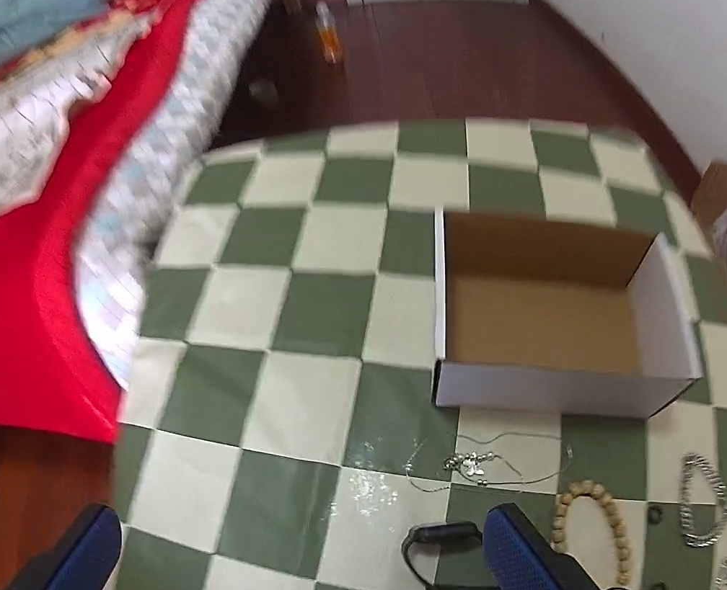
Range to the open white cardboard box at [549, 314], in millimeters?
Somewhere near 315 mm.
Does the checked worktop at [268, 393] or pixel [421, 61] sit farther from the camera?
Pixel [421, 61] is the more distant one.
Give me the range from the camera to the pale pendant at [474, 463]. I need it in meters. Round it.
About 0.26 m from the camera.
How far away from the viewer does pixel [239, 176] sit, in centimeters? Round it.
Somewhere near 45 cm.
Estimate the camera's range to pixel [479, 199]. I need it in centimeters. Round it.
It's about 39 cm away.
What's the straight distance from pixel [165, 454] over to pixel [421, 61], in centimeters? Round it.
Approximately 150 cm.
